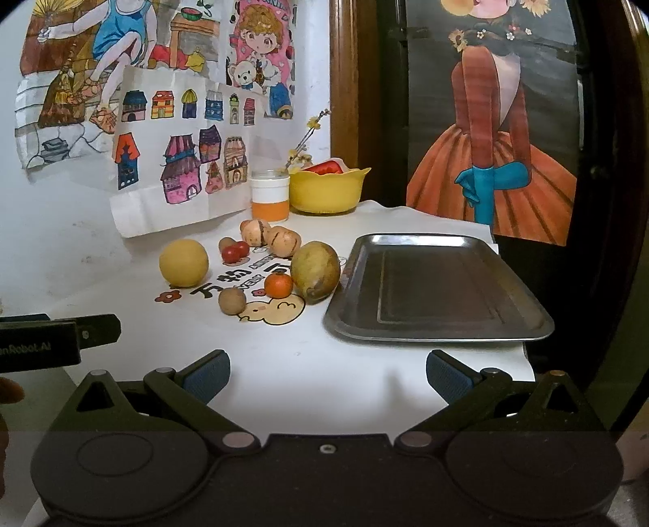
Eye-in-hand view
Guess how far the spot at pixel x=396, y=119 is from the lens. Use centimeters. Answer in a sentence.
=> The distance from the camera to the spot at pixel x=396, y=119 is 87.1 cm.
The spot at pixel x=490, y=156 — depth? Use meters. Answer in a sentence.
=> The spot at pixel x=490, y=156 sits 0.805 m from the camera.
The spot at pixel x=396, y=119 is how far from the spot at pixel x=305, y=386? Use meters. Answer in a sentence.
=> Between the spot at pixel x=305, y=386 and the spot at pixel x=396, y=119, the distance is 0.929 m.
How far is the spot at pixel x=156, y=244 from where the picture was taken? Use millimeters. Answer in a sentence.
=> The camera is separated from the spot at pixel x=156, y=244 by 421 mm.
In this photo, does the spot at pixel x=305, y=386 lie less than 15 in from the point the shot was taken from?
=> Yes
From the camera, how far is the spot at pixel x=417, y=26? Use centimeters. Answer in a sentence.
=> The z-distance from the camera to the spot at pixel x=417, y=26 is 70.1 cm.
